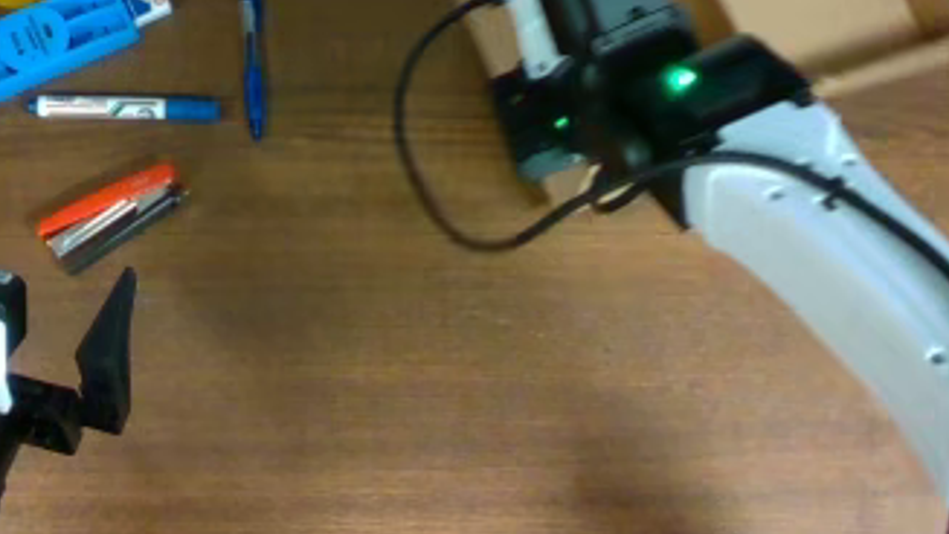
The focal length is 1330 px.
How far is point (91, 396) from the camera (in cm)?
71.2
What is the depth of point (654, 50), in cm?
63.7
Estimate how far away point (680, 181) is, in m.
0.575
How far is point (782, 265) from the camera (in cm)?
53.6
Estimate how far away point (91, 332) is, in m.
0.710
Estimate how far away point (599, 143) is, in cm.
61.3
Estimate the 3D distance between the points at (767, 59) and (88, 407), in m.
0.401
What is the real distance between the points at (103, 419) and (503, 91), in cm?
28.9
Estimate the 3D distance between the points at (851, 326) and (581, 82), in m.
0.224
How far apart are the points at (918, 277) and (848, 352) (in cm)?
4.3
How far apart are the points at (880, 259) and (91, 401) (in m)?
0.415
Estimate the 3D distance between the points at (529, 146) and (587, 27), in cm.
12.5
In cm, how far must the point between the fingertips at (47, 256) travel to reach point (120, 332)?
6.5
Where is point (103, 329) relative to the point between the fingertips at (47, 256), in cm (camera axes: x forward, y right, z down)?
-6.1, 4.3, 3.1
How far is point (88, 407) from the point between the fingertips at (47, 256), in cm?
9.6
